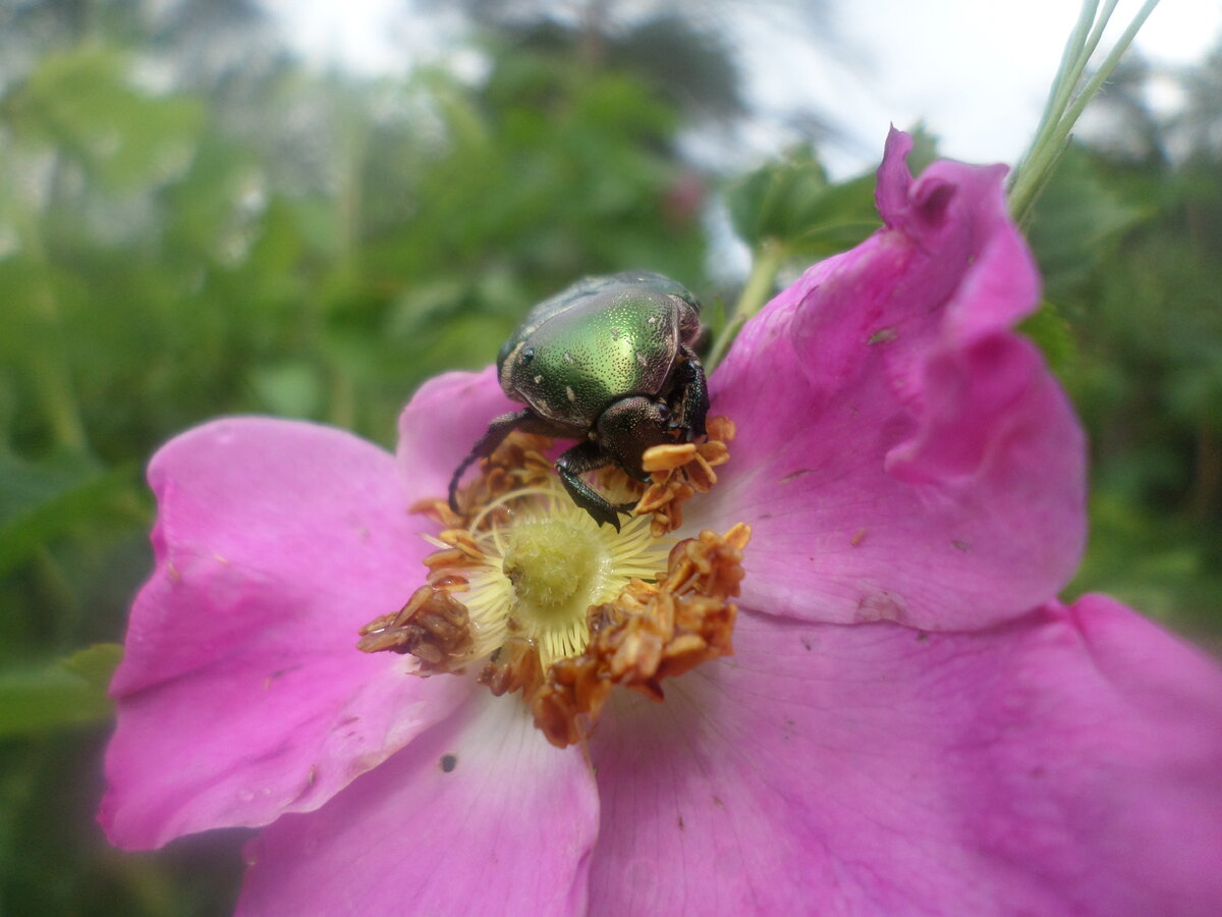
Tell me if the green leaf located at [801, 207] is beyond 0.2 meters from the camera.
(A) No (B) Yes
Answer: A
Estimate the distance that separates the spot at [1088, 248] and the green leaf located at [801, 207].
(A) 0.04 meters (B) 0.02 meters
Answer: B
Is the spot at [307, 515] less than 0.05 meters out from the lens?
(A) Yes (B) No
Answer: B
